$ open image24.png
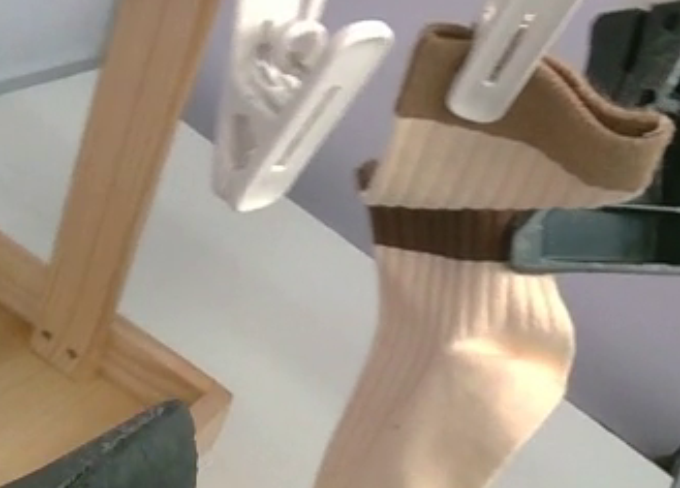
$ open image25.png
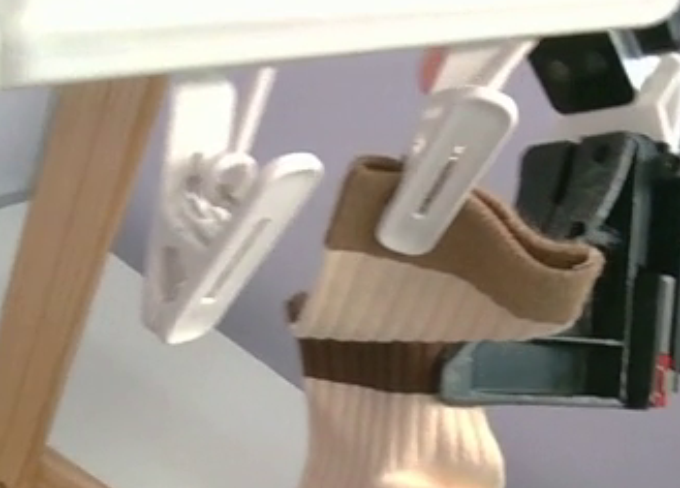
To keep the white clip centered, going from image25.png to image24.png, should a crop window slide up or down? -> Up
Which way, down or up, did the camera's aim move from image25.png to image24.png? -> Down
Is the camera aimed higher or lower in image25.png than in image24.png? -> Higher
